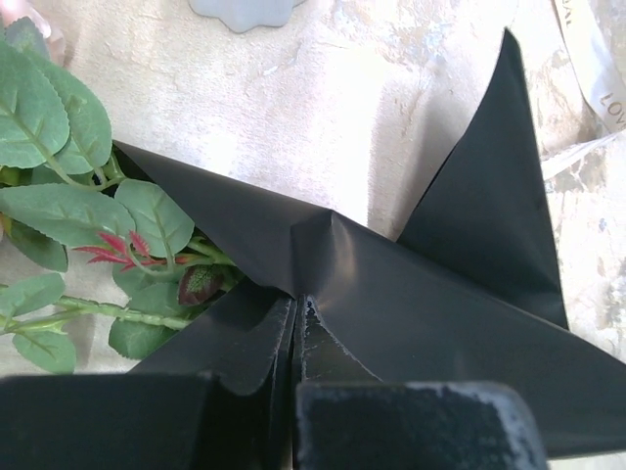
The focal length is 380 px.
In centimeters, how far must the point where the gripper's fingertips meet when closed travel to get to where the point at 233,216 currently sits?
4.9

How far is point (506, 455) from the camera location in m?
0.030

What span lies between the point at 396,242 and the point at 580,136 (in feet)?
0.540

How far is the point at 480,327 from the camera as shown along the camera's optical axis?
230 mm

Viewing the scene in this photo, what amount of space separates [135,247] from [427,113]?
0.615 ft

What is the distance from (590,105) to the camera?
27.1cm

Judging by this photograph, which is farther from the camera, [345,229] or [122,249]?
[345,229]

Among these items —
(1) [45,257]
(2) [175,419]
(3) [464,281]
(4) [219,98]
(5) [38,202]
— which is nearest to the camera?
(2) [175,419]

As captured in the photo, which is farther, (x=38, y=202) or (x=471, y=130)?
(x=471, y=130)

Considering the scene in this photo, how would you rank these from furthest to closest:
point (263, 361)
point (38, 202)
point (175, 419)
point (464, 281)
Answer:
1. point (464, 281)
2. point (38, 202)
3. point (263, 361)
4. point (175, 419)

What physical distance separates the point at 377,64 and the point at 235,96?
0.295 feet

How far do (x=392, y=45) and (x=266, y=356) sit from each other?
0.220 meters

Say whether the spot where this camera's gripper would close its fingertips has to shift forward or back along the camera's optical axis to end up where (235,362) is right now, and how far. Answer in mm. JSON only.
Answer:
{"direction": "back", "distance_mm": 67}

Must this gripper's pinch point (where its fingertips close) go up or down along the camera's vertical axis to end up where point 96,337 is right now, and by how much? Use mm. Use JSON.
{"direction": "down", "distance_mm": 27}

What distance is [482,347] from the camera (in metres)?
0.228

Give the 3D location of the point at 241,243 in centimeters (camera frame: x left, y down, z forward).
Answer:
(3.4, 0.2, 16.6)

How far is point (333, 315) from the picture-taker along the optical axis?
20.0cm

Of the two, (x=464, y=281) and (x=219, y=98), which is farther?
(x=464, y=281)

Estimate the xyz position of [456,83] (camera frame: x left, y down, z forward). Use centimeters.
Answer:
(-8.9, -10.1, 24.7)

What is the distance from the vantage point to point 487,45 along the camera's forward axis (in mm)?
253

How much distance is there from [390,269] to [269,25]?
156 millimetres

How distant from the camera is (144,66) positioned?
0.666 ft

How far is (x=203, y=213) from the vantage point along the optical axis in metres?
0.163

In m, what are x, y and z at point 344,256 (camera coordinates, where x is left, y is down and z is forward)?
(-0.014, 0.010, 0.204)

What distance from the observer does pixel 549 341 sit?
0.789ft

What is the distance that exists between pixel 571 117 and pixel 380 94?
0.145m

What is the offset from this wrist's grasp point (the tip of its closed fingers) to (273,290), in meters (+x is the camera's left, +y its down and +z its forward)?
(0.013, -0.001, 0.025)
